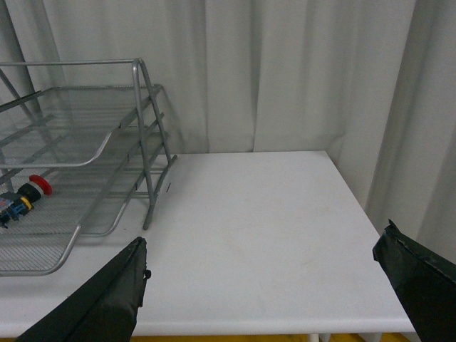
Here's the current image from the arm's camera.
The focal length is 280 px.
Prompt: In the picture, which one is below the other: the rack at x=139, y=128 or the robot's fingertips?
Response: the robot's fingertips

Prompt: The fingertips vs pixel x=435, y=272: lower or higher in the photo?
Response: higher

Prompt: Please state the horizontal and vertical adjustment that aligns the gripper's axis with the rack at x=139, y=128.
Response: 15.8 centimetres left, 10.1 centimetres down

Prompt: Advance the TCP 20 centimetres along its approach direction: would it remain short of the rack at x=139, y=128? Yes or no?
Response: yes

